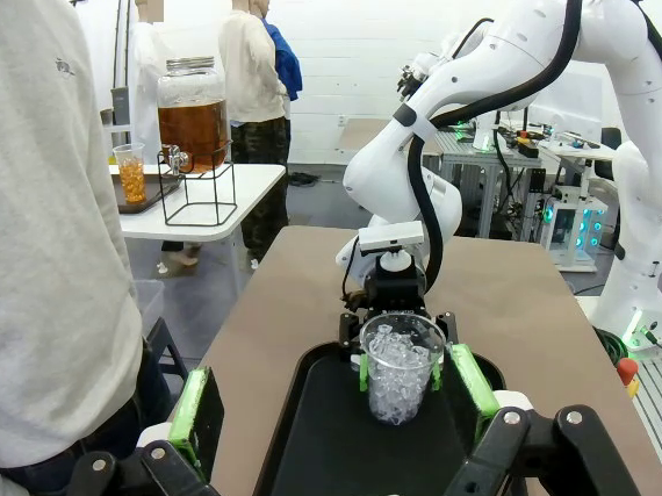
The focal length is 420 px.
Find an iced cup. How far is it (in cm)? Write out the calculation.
Position in the image: (401, 344)
Opposite edges: (399, 313), (413, 417)
Size in pixels = sqrt((413 - 399)**2 + (417 - 313)**2) = 105 px
Real size ~ 12.0 cm
Distance from the camera = focal length * real size / size in pixels = 420 * 12.0 / 105 = 48.0 cm
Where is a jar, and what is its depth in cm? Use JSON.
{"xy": [192, 113], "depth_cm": 80.3}
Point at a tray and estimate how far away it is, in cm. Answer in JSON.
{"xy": [331, 454], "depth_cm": 40.7}
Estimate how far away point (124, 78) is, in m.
3.69
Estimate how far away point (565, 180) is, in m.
2.68
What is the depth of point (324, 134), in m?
4.14
